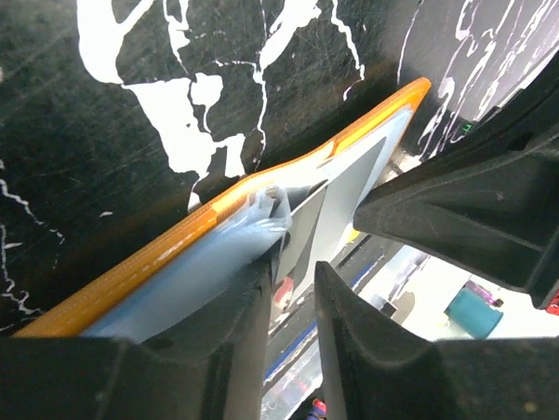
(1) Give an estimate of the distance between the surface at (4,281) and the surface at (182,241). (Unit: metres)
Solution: 0.036 m
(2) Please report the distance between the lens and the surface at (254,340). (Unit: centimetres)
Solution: 9.2 cm
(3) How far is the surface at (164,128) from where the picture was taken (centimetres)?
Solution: 7.7 cm
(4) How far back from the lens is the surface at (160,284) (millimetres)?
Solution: 95 mm
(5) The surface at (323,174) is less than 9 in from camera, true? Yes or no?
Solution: Yes
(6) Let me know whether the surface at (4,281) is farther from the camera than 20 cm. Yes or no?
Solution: No
